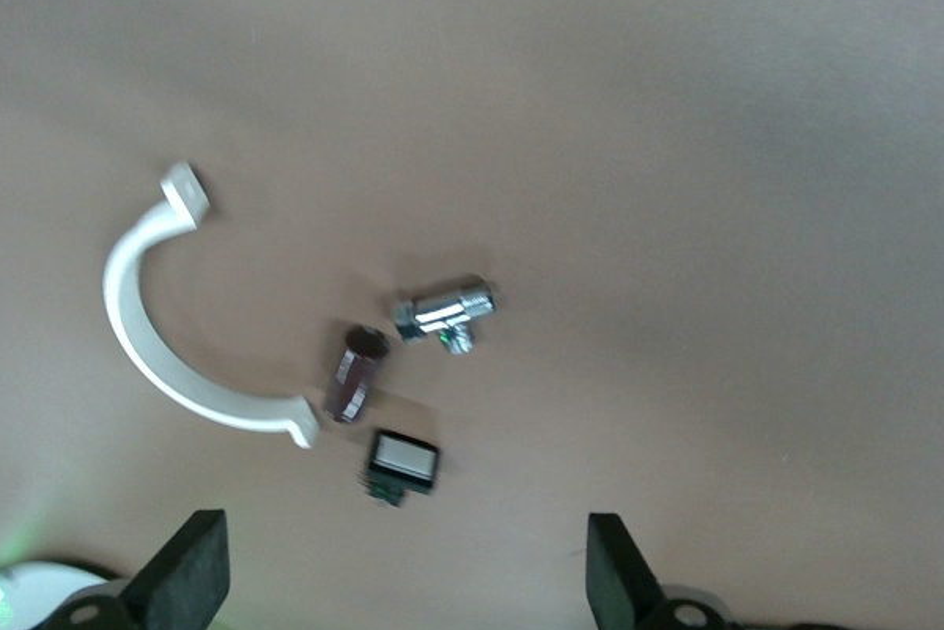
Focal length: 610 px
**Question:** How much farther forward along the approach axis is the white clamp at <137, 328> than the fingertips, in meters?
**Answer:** Around 0.229 m to go.

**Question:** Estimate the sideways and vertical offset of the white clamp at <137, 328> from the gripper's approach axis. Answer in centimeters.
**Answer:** The gripper should go 18.8 cm to the left and 3.4 cm up.

